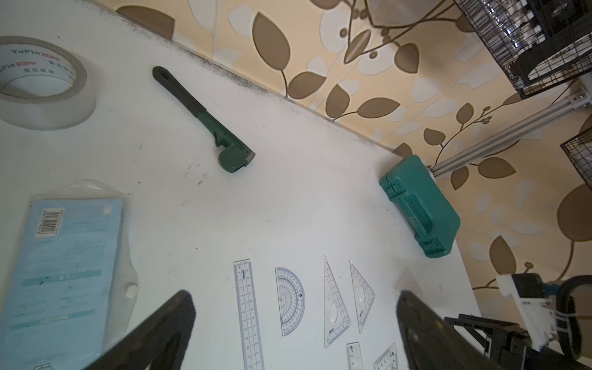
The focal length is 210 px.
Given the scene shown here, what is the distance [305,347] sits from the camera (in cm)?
31.3

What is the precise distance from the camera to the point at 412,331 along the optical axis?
0.083m

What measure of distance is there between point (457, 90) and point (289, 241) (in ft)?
1.912

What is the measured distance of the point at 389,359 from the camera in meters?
0.377

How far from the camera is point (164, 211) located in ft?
0.957

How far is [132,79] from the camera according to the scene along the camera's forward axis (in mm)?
346

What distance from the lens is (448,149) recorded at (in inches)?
29.54

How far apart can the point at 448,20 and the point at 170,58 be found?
56.3 cm

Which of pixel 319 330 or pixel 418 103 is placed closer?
pixel 319 330

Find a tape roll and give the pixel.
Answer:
[42, 83]

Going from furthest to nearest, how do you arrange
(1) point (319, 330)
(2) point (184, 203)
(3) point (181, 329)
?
(1) point (319, 330), (2) point (184, 203), (3) point (181, 329)

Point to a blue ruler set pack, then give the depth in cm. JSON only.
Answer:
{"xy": [64, 256], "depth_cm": 22.4}

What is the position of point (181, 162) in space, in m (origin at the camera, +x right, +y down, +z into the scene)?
(-0.183, -0.033, 0.331)

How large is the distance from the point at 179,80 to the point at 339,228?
0.423 meters

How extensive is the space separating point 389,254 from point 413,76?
417 millimetres

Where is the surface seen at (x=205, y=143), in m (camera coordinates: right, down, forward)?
(-0.159, -0.069, 0.367)

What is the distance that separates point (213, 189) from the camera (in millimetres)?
339

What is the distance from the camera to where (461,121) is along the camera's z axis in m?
0.640

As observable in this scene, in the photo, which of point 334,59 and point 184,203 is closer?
point 184,203

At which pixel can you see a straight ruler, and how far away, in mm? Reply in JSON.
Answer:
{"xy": [247, 310], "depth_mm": 294}
